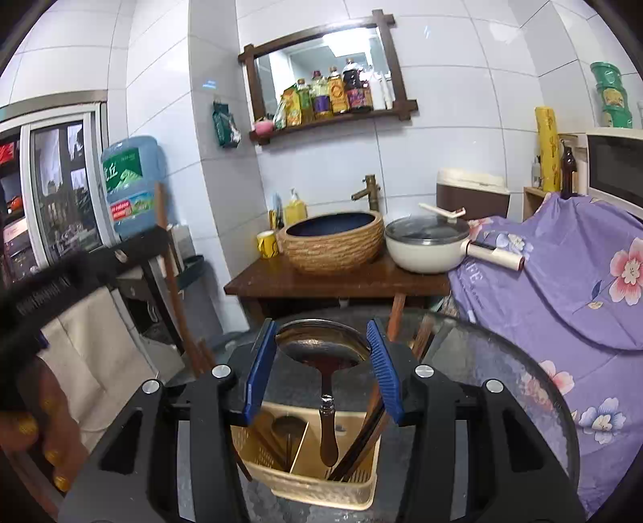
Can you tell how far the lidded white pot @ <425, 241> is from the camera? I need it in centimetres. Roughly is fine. 65 centimeters
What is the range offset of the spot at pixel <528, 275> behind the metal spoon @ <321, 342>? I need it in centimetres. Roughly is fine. 39 centimeters
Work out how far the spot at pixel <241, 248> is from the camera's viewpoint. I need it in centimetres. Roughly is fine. 103 centimeters
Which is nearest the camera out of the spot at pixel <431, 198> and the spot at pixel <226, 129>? The spot at pixel <226, 129>
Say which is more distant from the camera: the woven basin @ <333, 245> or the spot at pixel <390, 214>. The spot at pixel <390, 214>
